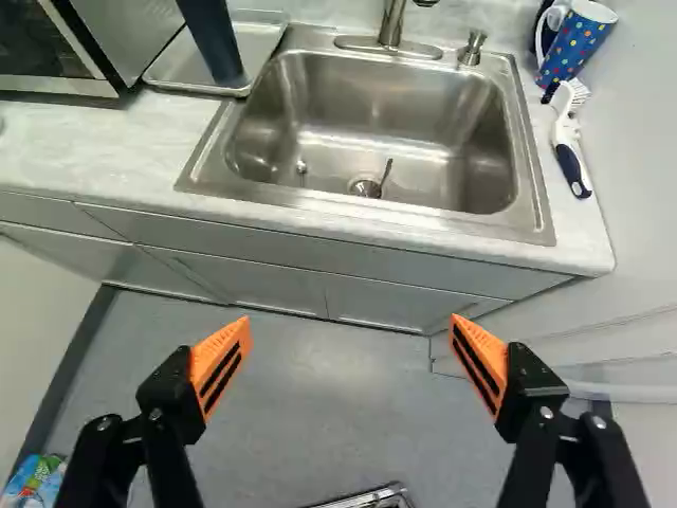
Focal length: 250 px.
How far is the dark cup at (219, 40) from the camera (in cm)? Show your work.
True size: about 6.6 cm
Edge pixels: (198, 47), (235, 36)
Apparent size = sqrt((235 - 198)^2 + (47 - 36)^2) = 39 px
Distance = focal length * true size / apparent size = 250 * 6.6 / 39 = 42.3 cm
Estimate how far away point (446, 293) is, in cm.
54.2
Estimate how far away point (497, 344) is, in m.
0.138
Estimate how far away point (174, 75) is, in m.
0.477
